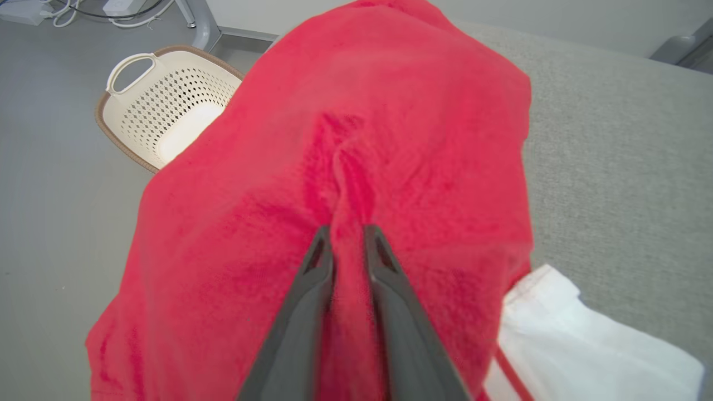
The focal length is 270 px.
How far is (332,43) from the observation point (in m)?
0.168

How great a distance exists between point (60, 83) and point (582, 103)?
1.171 meters

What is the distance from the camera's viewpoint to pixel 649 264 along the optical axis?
15.9 cm

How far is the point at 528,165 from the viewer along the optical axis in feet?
0.608

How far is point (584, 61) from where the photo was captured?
9.40 inches

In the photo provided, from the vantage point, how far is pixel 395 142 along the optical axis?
13.2 centimetres

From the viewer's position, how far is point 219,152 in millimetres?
153

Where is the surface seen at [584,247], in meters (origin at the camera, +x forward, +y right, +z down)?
(0.164, 0.141, 0.022)

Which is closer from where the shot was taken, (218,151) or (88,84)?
(218,151)

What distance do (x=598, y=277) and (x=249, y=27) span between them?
0.792 meters

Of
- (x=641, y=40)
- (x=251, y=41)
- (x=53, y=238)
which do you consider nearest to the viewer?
(x=641, y=40)

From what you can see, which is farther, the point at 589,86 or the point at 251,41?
the point at 251,41

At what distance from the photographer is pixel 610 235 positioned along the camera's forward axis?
0.166 m

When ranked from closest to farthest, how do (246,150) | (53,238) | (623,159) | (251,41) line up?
(246,150) < (623,159) < (53,238) < (251,41)

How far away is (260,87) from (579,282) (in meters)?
0.224

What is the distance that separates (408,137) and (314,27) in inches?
4.24

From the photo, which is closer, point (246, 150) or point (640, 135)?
point (246, 150)

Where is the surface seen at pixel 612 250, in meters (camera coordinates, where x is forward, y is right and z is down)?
(0.163, 0.159, 0.024)

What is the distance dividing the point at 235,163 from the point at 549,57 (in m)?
0.283

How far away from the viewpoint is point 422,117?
0.138 meters

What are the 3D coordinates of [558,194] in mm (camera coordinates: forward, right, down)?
(177, 135, -12)

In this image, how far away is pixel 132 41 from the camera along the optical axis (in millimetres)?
767
